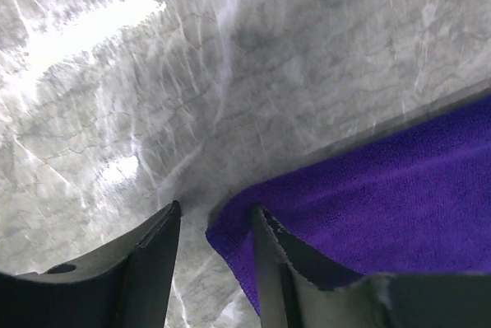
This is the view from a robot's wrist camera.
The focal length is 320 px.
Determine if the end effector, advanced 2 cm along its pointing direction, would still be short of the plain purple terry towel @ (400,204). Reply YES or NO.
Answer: NO
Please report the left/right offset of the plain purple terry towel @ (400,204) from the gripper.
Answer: right by 9.2 cm
